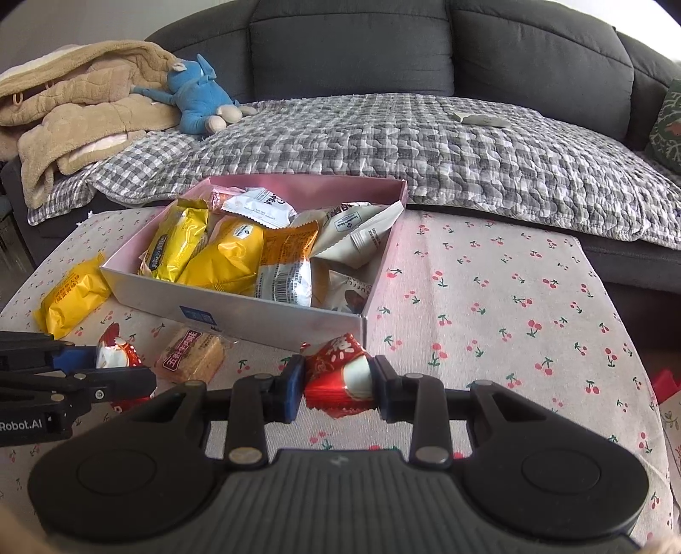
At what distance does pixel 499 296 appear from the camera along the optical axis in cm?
24.1

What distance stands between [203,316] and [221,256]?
0.156ft

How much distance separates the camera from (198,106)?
61.8cm

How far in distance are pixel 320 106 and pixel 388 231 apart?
0.514 m

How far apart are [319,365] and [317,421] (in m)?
0.070

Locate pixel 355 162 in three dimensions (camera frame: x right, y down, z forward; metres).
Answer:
(0.021, -0.151, 0.356)

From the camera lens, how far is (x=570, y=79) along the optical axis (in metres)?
0.526

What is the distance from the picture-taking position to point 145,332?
9.52 inches

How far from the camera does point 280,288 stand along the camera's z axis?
0.206 meters

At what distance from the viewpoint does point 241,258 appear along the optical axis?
0.783 feet

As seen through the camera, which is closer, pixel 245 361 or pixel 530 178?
pixel 245 361

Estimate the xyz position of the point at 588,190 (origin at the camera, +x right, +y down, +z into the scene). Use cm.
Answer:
(31.8, -12.6, 29.5)

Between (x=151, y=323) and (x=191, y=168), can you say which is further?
(x=191, y=168)

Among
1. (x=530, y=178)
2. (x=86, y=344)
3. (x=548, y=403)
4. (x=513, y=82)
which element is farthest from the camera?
(x=513, y=82)

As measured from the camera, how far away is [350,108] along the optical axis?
0.596 metres

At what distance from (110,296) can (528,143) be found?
549 millimetres

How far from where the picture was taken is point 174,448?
53 mm
